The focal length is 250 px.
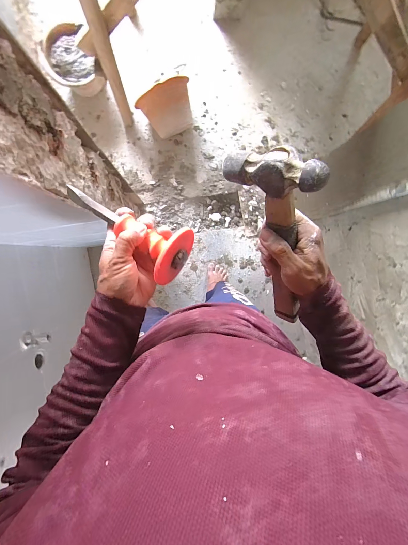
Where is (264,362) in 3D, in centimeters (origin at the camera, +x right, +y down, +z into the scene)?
(6.4, 9.6, 26.9)

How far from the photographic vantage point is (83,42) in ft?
2.74

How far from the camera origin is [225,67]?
1197 mm

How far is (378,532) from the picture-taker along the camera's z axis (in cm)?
13.4

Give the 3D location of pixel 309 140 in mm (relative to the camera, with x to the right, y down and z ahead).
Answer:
(515, -647, 1238)

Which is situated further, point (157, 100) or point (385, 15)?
point (157, 100)

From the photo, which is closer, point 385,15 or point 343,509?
point 343,509

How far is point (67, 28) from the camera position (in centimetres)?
103.9

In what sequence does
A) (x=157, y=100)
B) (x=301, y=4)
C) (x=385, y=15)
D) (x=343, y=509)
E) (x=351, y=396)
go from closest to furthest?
(x=343, y=509) < (x=351, y=396) < (x=385, y=15) < (x=157, y=100) < (x=301, y=4)

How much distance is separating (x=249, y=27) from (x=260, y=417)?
5.211ft

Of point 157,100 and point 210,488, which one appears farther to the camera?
point 157,100

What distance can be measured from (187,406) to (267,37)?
5.210 feet

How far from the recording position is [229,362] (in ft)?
0.91

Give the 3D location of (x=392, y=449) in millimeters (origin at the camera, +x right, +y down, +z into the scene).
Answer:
(131, 123, 175)

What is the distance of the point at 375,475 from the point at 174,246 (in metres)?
0.25

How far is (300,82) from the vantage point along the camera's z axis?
3.926 feet

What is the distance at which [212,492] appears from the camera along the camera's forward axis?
0.16 meters

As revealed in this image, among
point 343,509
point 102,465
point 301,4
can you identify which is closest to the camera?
point 343,509

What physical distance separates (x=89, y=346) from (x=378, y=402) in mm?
306

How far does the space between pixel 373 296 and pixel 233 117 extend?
100.3 centimetres

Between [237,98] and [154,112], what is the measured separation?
0.42 meters

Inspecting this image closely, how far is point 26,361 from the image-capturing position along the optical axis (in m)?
0.68

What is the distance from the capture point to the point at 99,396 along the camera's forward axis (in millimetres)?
306
